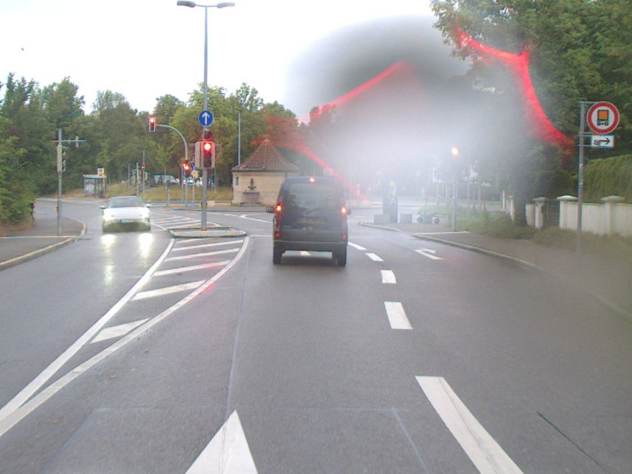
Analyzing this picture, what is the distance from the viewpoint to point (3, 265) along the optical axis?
21116 millimetres

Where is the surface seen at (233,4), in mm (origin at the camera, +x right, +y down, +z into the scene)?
(-3118, -8413, 37283)

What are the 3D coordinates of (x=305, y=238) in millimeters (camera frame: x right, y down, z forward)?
(-226, 29, 20775)

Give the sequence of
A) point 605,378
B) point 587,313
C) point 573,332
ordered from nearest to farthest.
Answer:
point 605,378 < point 573,332 < point 587,313

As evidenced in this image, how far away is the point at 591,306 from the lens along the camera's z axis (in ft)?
46.3

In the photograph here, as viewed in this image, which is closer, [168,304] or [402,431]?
[402,431]

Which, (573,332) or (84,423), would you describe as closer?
(84,423)

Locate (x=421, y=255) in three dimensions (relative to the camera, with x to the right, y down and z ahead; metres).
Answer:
(2.68, 0.44, 25.45)

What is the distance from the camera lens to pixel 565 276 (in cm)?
1851

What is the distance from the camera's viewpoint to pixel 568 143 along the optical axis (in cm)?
3650

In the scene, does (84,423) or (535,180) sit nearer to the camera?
(84,423)

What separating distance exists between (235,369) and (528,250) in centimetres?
1867

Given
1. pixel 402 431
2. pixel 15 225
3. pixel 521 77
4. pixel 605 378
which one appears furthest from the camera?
pixel 15 225

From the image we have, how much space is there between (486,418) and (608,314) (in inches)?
282

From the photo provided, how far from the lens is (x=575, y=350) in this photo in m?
10.2

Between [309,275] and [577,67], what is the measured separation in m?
18.8

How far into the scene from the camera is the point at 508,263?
75.9 ft

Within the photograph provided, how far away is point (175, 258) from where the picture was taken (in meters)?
23.2

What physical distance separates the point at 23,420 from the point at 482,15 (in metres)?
27.4

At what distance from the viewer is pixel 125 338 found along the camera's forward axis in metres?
10.4

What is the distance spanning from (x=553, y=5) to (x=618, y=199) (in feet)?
48.9

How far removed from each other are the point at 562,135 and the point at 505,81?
2425 millimetres

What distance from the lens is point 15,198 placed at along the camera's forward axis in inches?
1703
